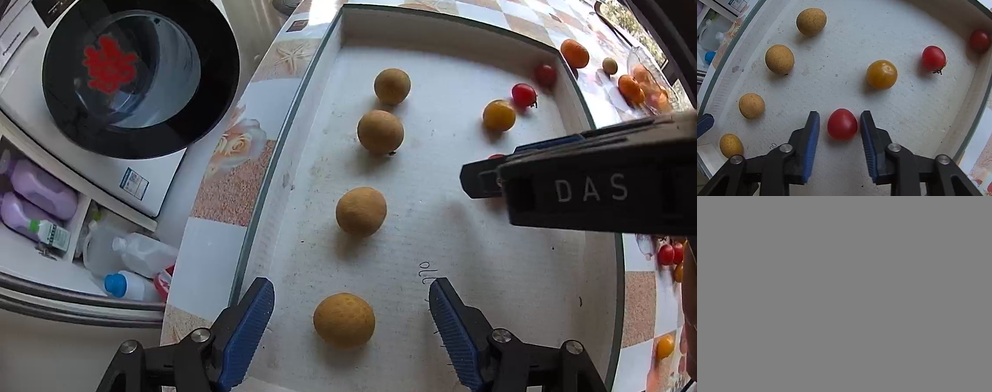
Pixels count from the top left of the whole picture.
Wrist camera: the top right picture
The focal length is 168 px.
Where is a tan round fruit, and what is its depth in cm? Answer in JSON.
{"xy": [731, 145], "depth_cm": 12.8}
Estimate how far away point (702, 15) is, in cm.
59.9
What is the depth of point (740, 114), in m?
0.154
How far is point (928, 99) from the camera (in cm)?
12.1
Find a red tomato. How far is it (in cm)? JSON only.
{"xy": [842, 124], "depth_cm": 11.2}
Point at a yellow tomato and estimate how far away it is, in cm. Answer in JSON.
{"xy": [881, 74], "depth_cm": 11.4}
